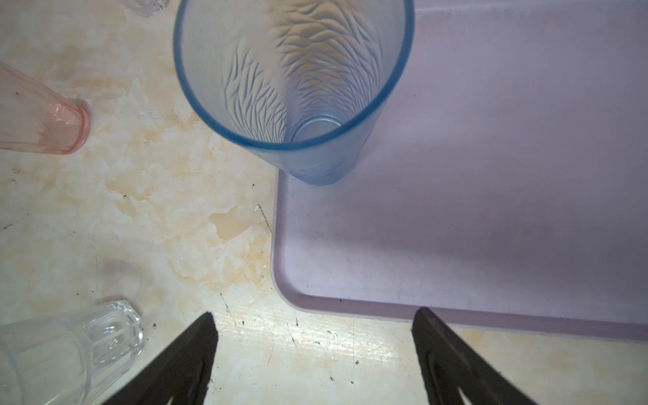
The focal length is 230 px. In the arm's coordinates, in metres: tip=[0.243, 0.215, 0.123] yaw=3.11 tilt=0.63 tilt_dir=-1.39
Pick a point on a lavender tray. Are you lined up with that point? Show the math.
Lavender tray: pixel (490, 210)
Where the gripper would land if lowered vertically: (331, 272)
Error right in the image ≈ 0.136 m
Error up in the image ≈ 0.048 m
Image right, in the arm's axes = (cos(yaw), sin(yaw)) = (cos(3.11), sin(3.11)) = (-1.000, 0.032)
Image up, in the arm's axes = (-sin(yaw), cos(yaw)) = (-0.032, -1.000)
Move = error right · image right + error up · image up = 0.136 · (-1.000, 0.032) + 0.048 · (-0.032, -1.000) = (-0.138, -0.044) m
Goal = tip + move = (0.243, 0.215) + (-0.138, -0.044) = (0.105, 0.171) m
Distance to move = √((-0.138)² + (-0.044)²) = 0.145 m
Lined up (within 0.02 m)? 0.145 ≥ 0.02, so no
